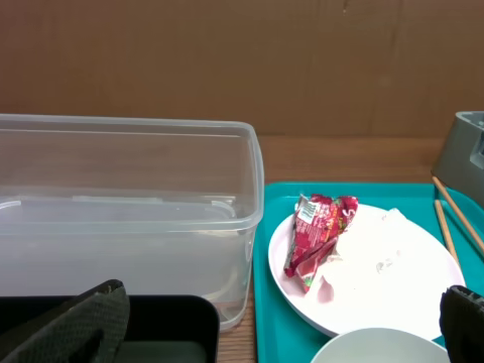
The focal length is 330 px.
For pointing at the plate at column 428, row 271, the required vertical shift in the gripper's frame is down.
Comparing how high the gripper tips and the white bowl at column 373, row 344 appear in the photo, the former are higher.
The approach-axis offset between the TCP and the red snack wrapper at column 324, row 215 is 23.3 centimeters.
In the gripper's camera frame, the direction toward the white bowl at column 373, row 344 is down.
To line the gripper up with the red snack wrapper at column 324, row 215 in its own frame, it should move 4.1 centimeters right and 11.6 centimeters down.
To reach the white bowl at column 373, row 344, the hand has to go right.
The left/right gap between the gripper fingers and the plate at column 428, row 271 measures 14.4 centimeters right.
